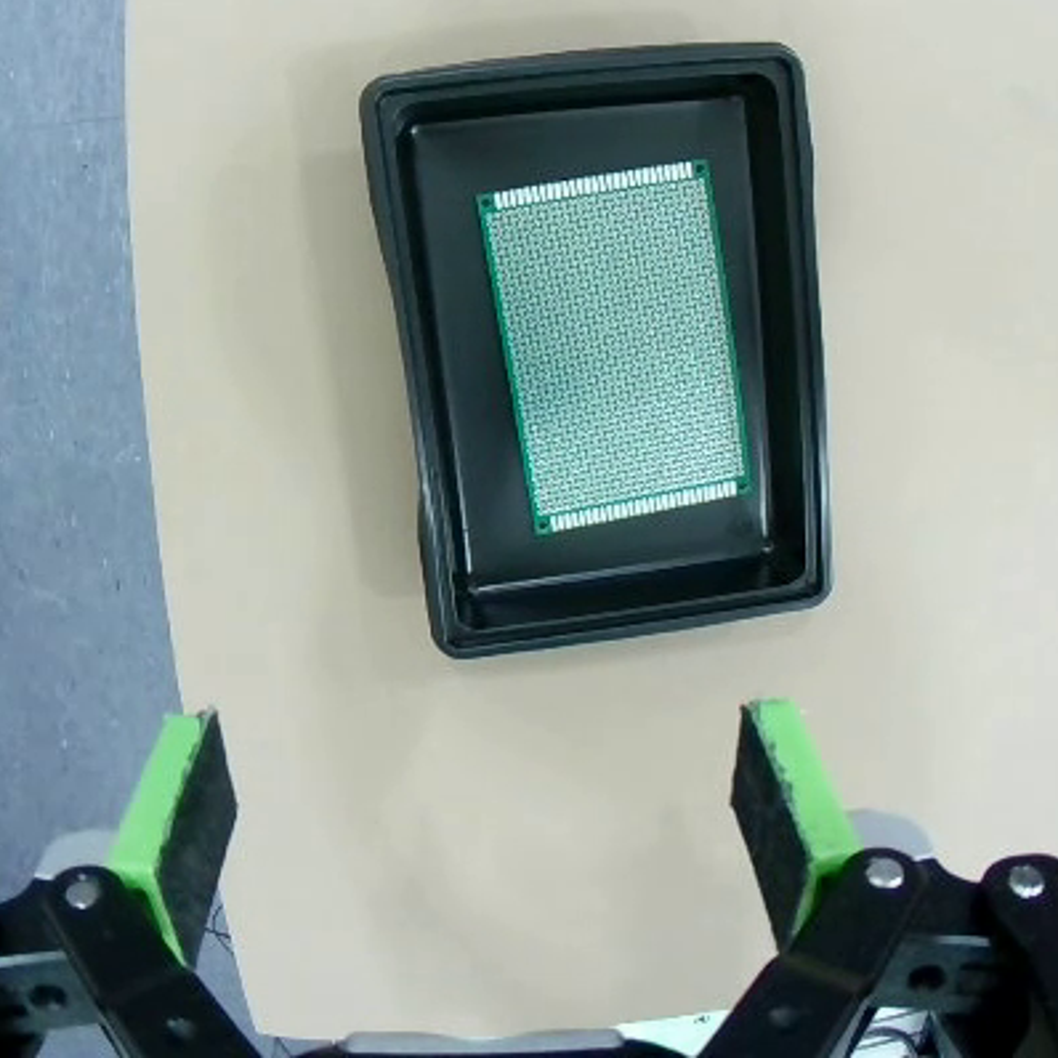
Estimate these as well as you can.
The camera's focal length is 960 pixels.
The breadth of the thin speckled pale green BCB at (612, 344) is about 3 in.
The longest side of the thin speckled pale green BCB at (612, 344) is approximately 5 in.
The depth of the thin speckled pale green BCB at (612, 344) is 13 in.
